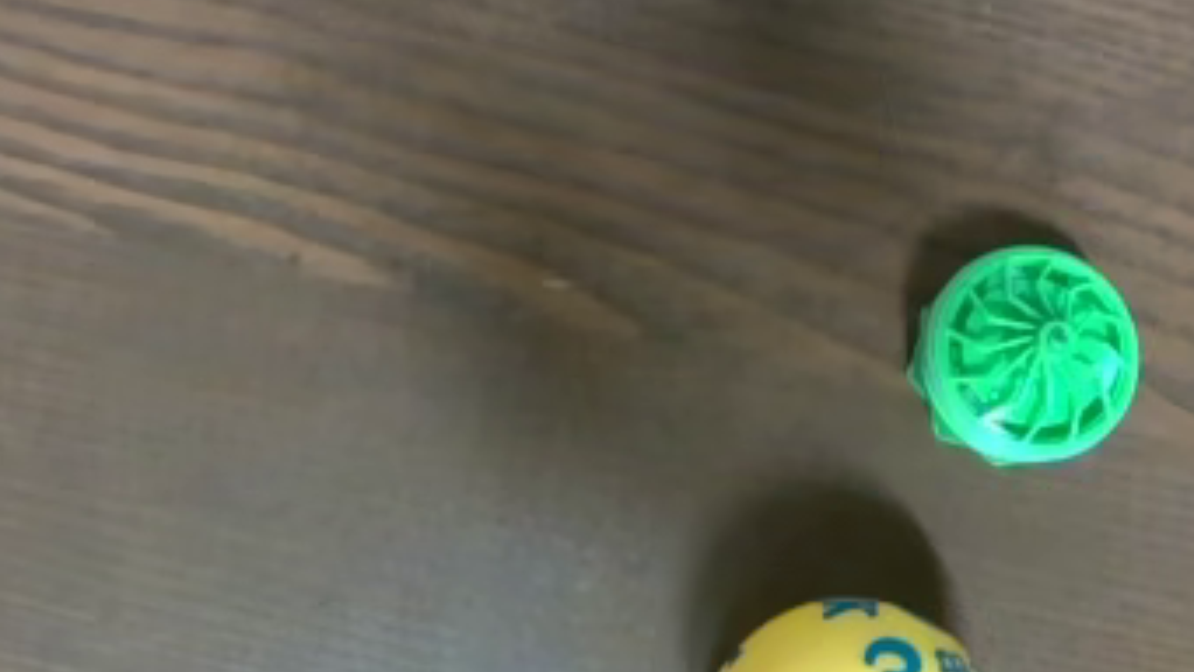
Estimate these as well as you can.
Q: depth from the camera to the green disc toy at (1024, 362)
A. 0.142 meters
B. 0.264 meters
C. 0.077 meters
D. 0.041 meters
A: B
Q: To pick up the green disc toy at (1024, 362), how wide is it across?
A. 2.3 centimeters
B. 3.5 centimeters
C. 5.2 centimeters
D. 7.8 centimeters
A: C
